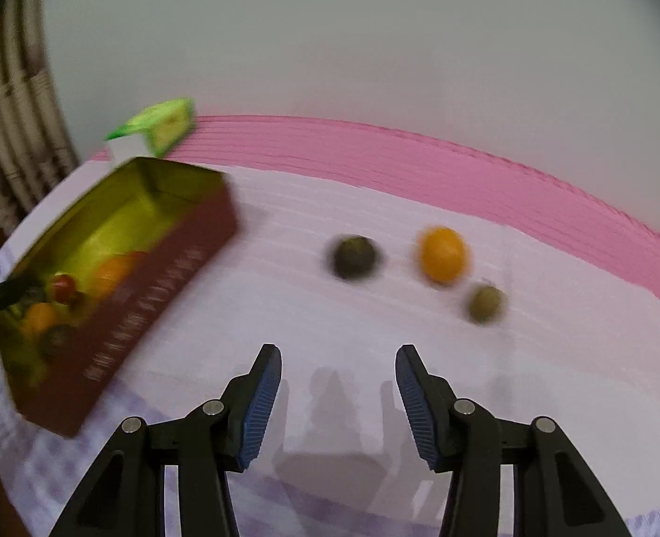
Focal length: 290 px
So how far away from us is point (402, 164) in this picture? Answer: 306 millimetres
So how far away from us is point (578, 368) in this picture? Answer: 143 millimetres
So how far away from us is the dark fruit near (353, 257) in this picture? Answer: 190 millimetres
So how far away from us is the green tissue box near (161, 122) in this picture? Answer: 331 millimetres
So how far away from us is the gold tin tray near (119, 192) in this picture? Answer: 258 millimetres
